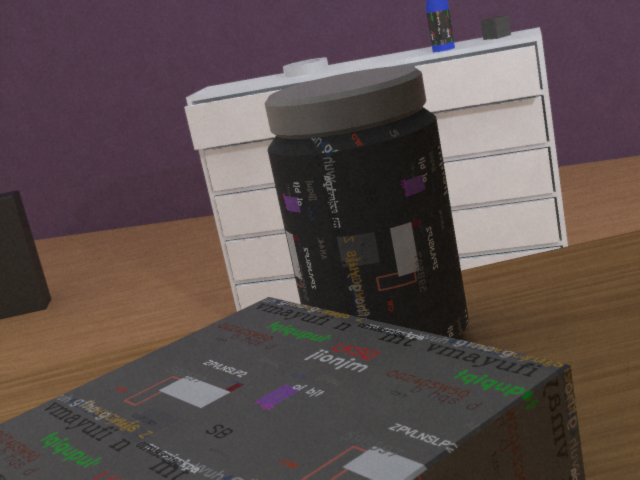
**Find the depth of the jar seen at (x=367, y=199). Give it in centimeters. No need to be exact.**
33 centimetres

**So how far away from us is the surface at (x=176, y=71) in this picture? Give it in centimeters. No need to be exact.**
340 centimetres

**How far is the surface at (x=157, y=286) from where the picture was taken? Give it in centimeters. No need to be exact.**
280 centimetres

**What's the additional depth of the surface at (x=397, y=91) compared with the surface at (x=94, y=458)? Give it in centimeters. No need to be exact.**
9 centimetres

